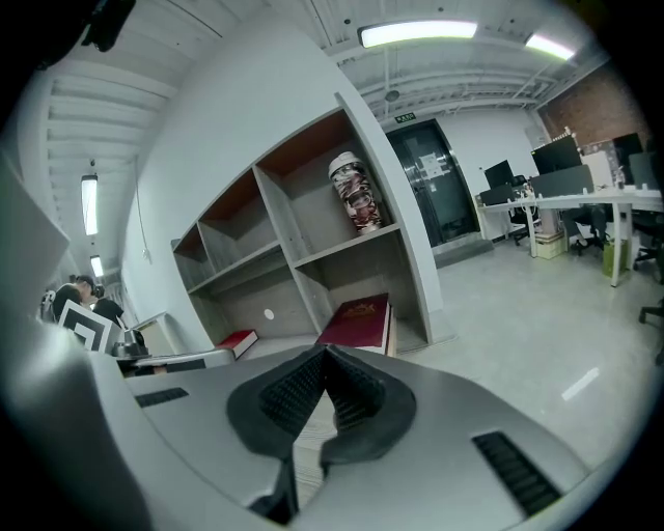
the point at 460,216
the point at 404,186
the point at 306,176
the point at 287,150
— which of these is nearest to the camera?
the point at 287,150

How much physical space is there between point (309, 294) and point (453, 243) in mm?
3170

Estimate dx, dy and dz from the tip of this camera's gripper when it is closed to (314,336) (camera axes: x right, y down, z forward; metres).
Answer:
(-0.047, 0.194, 0.430)

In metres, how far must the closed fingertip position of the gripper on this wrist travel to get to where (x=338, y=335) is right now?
0.244

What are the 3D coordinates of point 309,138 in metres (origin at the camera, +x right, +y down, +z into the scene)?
(-0.047, -0.303, 0.304)

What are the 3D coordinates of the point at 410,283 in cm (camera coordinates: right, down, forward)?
(22.7, 4.5, 41.3)

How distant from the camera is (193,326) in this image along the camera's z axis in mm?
902

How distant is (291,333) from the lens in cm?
60.1

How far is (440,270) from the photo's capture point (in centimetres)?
217.8

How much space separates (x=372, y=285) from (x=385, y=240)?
13.8cm

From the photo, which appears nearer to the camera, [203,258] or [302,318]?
[302,318]

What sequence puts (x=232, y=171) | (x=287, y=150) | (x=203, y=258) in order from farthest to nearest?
(x=203, y=258)
(x=232, y=171)
(x=287, y=150)

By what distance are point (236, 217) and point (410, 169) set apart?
10.297ft

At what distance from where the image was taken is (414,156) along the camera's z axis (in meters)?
2.349

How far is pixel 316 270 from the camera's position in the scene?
1.521ft

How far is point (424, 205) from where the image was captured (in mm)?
2555

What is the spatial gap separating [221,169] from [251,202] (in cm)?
26.6

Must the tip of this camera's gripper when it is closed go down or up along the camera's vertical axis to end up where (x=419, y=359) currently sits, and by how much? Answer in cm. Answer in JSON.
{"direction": "down", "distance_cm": 13.9}

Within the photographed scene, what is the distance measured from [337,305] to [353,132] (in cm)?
48.9

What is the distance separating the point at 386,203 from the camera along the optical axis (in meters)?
0.324

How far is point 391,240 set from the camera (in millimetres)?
408

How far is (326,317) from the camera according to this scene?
422 millimetres

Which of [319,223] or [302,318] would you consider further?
[302,318]

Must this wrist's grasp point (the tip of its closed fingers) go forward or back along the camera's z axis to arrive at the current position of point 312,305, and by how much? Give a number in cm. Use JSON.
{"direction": "forward", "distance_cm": 27.5}

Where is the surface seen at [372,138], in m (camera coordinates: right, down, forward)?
(0.122, -0.367, 0.361)

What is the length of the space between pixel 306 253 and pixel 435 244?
3.090 meters

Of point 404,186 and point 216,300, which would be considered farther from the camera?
point 216,300
